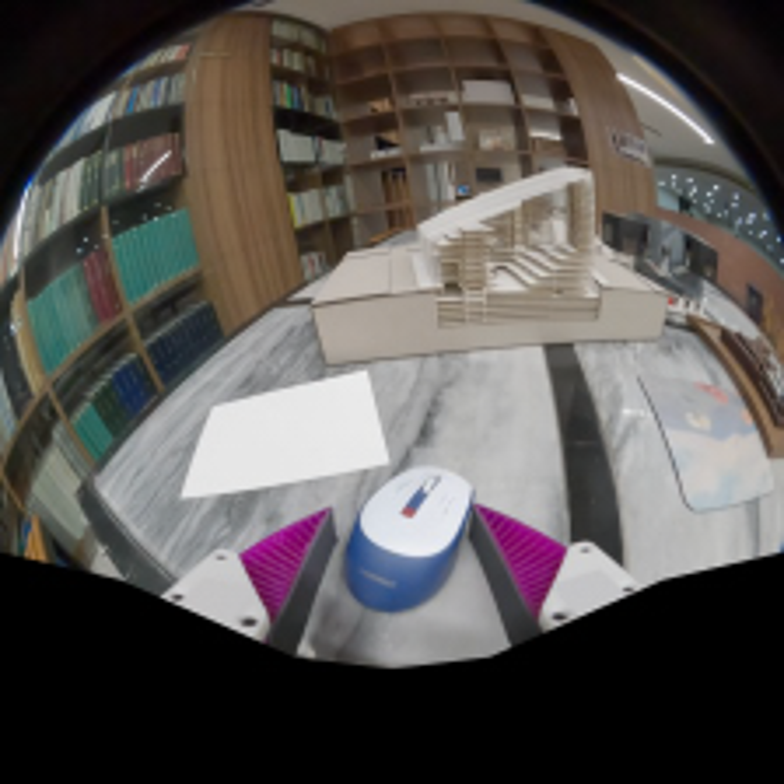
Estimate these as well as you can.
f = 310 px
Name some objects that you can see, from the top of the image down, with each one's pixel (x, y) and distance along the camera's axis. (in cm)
1. architectural building model: [523, 260], 37.8 cm
2. green book: [162, 260], 92.5 cm
3. white paper sheet: [320, 428], 29.6 cm
4. blue and white computer mouse: [404, 544], 13.3 cm

